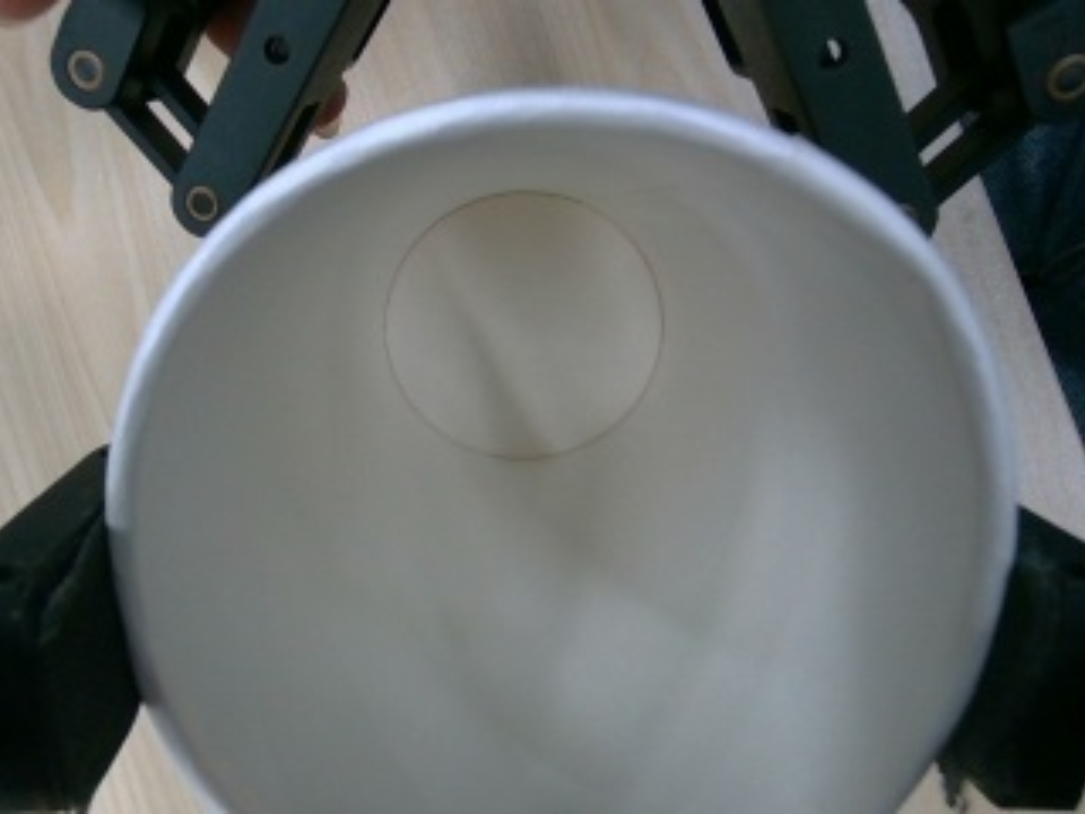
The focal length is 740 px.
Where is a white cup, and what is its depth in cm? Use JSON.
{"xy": [564, 493], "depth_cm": 14.5}
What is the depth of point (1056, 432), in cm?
18.2
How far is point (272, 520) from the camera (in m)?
0.093
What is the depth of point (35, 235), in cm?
25.5
